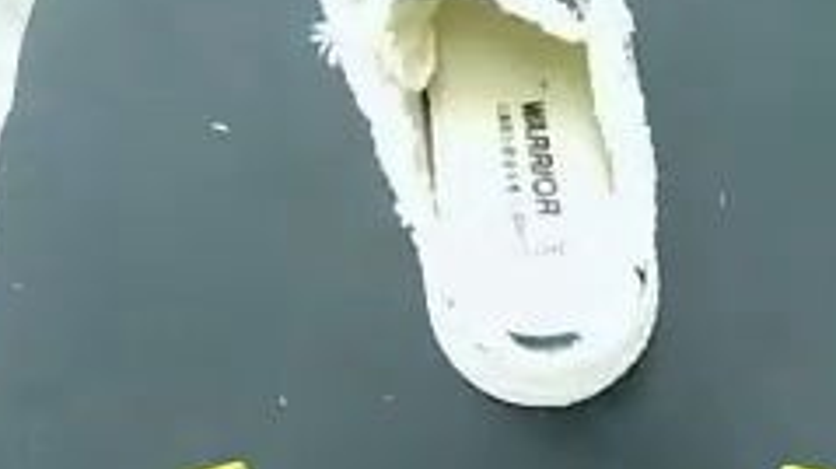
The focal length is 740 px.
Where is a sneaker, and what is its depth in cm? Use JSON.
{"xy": [473, 29], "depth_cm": 27.3}
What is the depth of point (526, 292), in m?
0.21
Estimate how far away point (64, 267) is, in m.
0.28
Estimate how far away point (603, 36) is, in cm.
20.8
